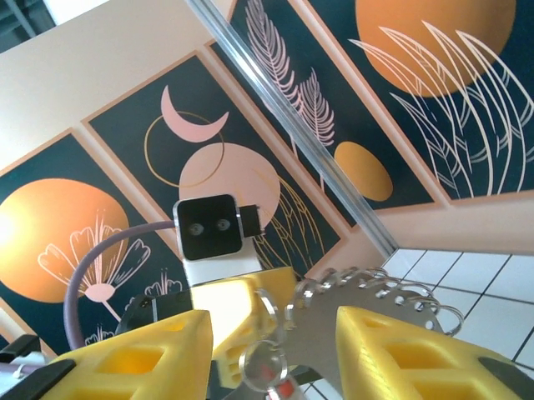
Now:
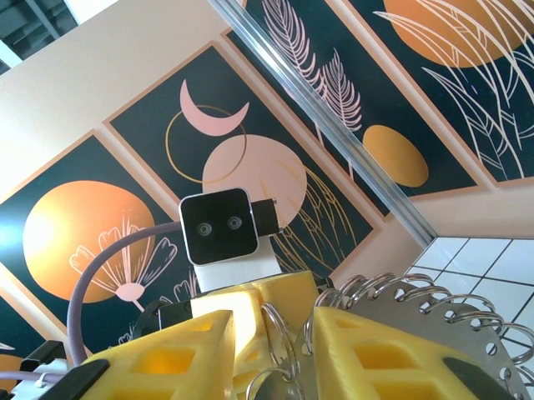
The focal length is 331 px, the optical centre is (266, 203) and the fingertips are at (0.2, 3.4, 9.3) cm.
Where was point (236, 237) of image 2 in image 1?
[224, 237]
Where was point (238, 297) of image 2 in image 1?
[234, 284]
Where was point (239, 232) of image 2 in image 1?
[227, 233]
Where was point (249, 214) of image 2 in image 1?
[235, 217]
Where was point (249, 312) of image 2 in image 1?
[244, 296]
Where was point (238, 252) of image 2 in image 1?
[224, 251]
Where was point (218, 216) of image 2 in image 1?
[208, 218]
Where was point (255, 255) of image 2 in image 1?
[239, 254]
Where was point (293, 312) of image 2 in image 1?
[278, 297]
